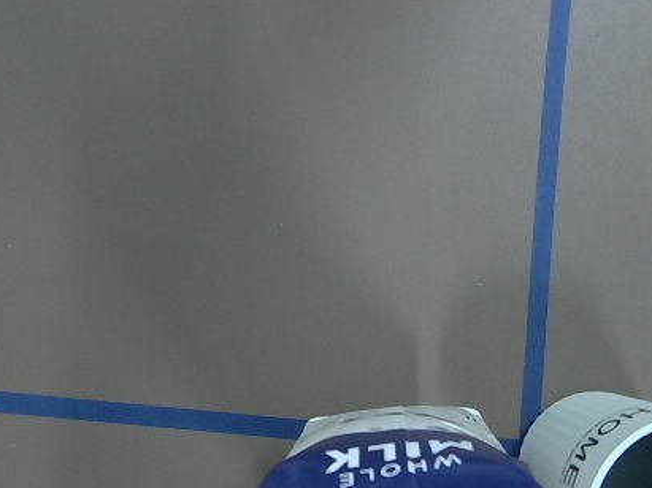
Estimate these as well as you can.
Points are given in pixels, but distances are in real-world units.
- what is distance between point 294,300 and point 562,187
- 14.4 centimeters.
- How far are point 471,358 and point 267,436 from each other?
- 10.6 centimeters.
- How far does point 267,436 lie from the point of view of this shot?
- 34.9 centimeters.
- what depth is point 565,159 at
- 36.4 centimeters.
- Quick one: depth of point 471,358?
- 35.5 centimeters.
